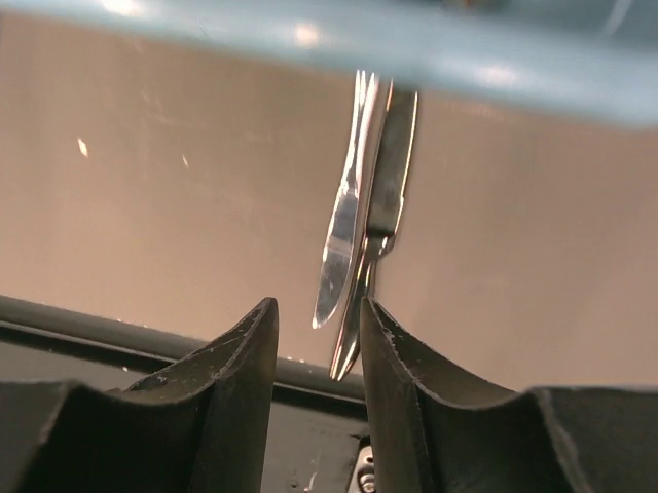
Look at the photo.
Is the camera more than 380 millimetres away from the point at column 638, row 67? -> No.
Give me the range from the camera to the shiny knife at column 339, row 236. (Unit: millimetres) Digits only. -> 238
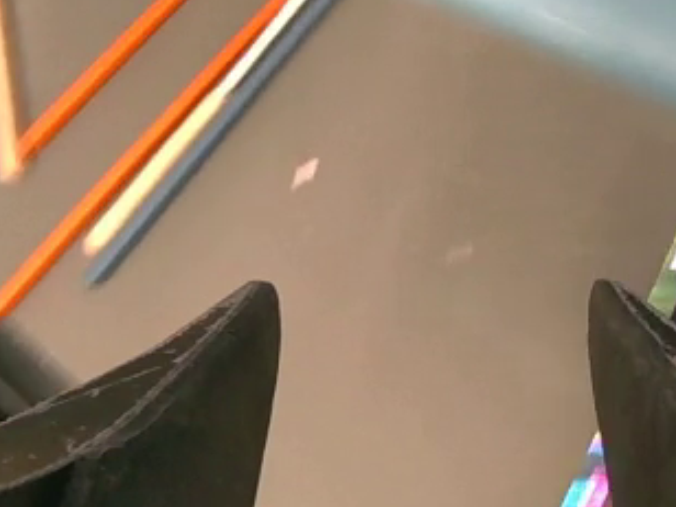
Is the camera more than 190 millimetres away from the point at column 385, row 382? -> Yes.
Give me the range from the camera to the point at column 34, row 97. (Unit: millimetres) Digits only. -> 358
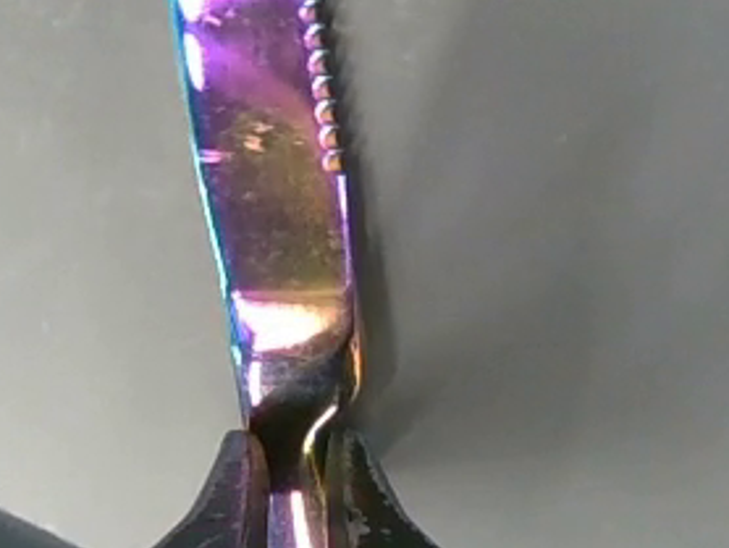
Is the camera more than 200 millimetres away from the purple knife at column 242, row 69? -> No.
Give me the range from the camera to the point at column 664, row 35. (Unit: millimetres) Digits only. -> 114
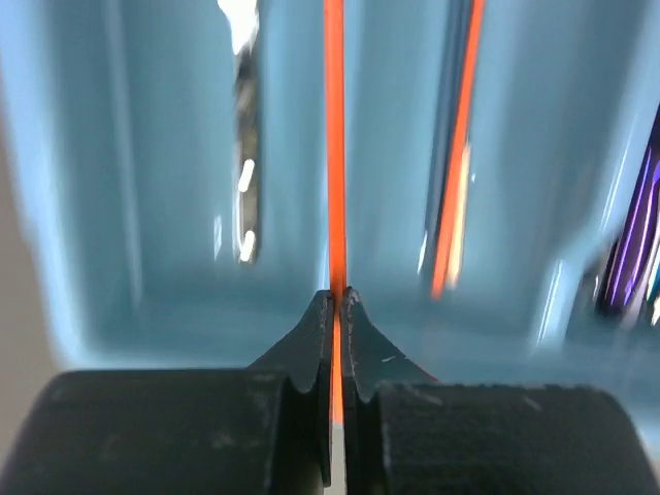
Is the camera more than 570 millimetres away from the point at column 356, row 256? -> No.
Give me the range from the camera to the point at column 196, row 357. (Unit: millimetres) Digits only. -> 215
